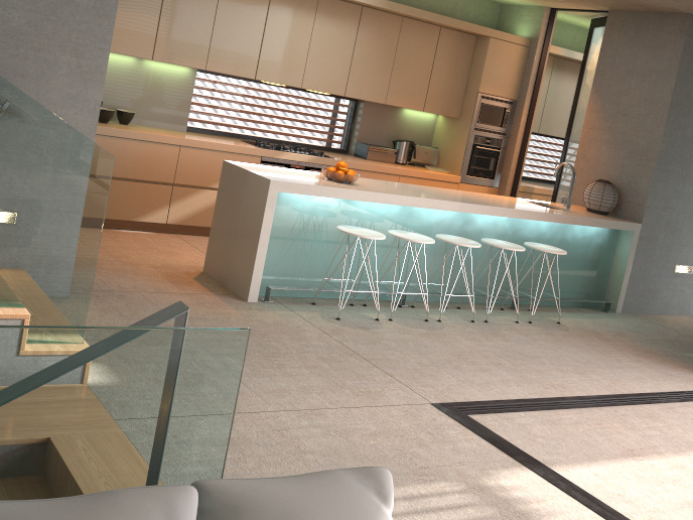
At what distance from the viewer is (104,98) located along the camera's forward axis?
8.15 metres

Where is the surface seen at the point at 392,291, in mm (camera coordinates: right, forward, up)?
(346, 6780, -236)

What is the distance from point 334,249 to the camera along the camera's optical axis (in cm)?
694

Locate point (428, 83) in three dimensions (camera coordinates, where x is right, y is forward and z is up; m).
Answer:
(0.90, 9.59, 1.93)

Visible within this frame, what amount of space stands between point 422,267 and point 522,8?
4161 millimetres

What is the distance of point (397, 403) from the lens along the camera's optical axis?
198 inches

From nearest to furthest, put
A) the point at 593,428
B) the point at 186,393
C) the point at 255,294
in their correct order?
1. the point at 186,393
2. the point at 593,428
3. the point at 255,294

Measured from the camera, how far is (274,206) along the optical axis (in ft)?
20.8

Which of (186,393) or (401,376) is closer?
(186,393)

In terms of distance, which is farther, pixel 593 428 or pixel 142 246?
pixel 142 246

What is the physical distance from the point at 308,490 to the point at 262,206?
4.59 meters

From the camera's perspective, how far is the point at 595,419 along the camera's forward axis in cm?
549

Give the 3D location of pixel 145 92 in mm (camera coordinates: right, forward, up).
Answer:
(-1906, 8342, 1587)

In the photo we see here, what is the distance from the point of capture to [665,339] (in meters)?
8.02

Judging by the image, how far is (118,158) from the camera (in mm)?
7746

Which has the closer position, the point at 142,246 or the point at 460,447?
the point at 460,447

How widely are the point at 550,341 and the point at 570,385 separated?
1.11 meters

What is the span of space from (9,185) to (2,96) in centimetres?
41

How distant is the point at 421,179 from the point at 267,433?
18.8ft

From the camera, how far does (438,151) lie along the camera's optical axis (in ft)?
33.5

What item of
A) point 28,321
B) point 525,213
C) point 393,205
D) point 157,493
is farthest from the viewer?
point 525,213

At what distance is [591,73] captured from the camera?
9.72 meters

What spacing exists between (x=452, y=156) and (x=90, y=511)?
8.73 meters
